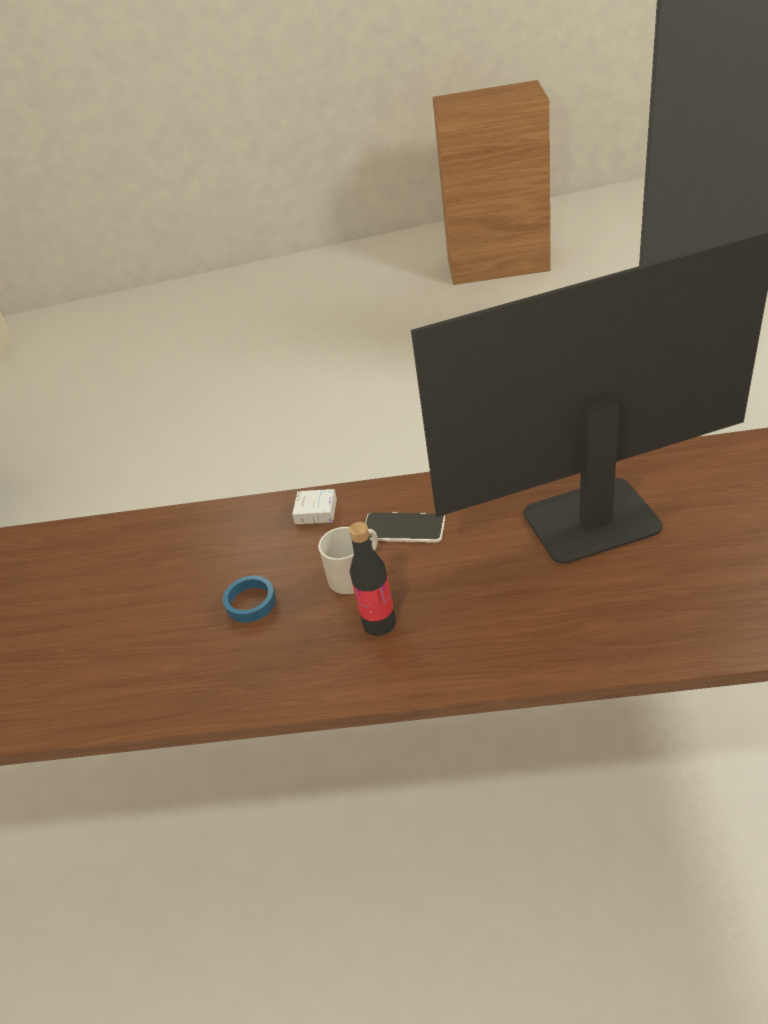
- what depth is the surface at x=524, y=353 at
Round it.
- 1.3 m
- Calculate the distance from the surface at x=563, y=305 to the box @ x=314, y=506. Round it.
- 0.7 m
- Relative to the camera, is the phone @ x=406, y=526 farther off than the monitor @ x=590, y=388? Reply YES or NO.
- YES
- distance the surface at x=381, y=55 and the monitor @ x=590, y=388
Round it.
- 2.9 m
